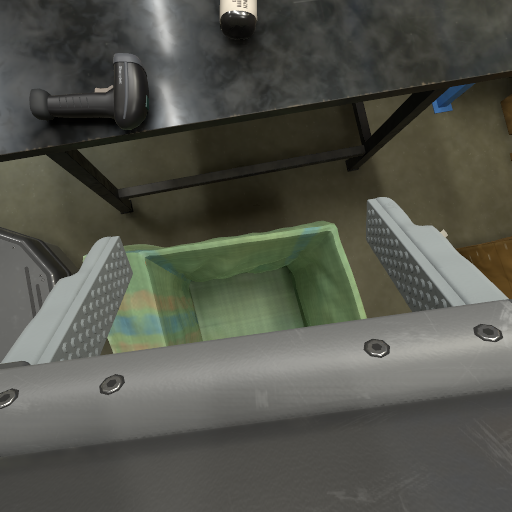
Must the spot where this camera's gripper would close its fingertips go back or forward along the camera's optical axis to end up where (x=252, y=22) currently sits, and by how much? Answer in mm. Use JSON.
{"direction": "forward", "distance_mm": 469}

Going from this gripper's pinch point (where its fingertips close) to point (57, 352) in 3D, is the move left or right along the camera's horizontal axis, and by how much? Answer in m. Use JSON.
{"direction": "left", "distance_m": 0.050}

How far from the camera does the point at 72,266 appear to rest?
1.30 meters

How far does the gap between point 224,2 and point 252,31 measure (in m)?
0.06

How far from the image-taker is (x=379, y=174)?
1509mm

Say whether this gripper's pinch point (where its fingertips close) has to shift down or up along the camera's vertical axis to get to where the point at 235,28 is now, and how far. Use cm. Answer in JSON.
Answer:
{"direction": "up", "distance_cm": 38.0}

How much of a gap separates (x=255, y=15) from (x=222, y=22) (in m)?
0.06

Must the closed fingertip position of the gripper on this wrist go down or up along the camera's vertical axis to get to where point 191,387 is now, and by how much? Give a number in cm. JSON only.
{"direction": "down", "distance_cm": 3.2}

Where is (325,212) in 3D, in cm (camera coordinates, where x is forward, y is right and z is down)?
(147.5, 27.3, -17.1)

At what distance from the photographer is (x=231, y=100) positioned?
66.9 cm

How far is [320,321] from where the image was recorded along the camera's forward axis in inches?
41.41

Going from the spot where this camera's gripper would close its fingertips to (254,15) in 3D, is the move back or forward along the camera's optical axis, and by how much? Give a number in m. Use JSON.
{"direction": "forward", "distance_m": 0.465}

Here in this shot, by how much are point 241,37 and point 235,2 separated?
0.182 ft

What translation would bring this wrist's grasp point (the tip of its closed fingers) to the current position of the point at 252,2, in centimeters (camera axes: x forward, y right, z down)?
(46.3, -0.1, -41.5)

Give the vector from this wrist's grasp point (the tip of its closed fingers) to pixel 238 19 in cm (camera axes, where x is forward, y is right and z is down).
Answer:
(45.9, -2.5, -38.4)

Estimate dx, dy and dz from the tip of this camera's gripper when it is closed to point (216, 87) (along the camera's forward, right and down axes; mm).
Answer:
(505, -66, -292)

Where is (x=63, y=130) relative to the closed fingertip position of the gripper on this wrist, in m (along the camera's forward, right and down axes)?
(0.474, -0.322, -0.205)

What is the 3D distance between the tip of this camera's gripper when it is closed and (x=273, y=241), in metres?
0.70

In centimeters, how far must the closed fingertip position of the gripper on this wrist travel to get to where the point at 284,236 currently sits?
68.6

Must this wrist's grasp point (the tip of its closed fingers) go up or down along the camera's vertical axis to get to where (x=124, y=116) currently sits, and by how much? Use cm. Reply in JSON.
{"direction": "up", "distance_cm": 21.7}
